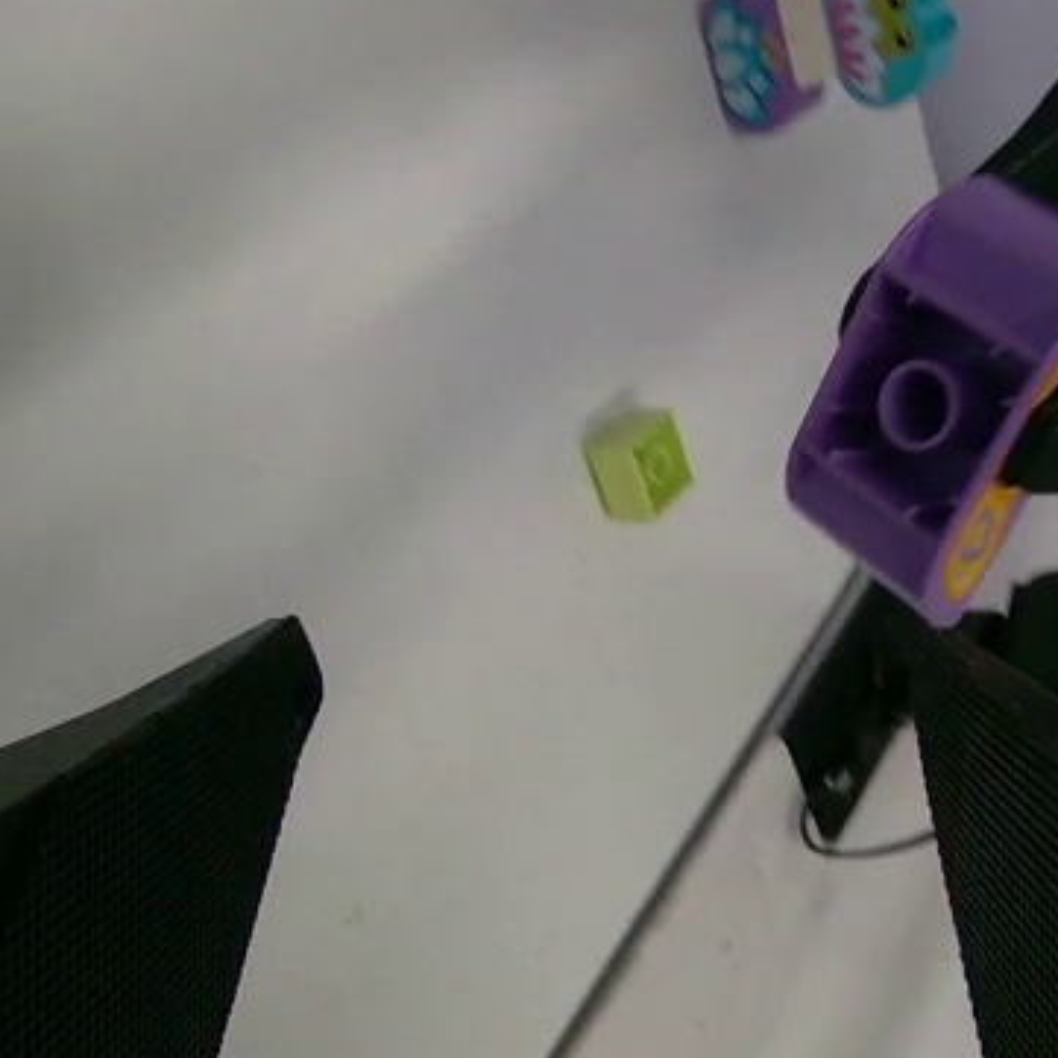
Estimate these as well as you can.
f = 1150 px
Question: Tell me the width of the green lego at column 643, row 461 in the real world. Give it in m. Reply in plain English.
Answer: The real-world width of the green lego at column 643, row 461 is close to 0.036m.

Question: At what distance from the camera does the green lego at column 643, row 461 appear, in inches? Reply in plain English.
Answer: The green lego at column 643, row 461 lies at roughly 16.6in from the camera.

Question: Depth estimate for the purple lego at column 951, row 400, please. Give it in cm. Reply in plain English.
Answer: From where the picture was taken, the purple lego at column 951, row 400 is about 15.6cm away.

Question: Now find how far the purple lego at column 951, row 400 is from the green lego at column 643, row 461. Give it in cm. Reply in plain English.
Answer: distance from the green lego at column 643, row 461 to the purple lego at column 951, row 400 is roughly 26.8cm

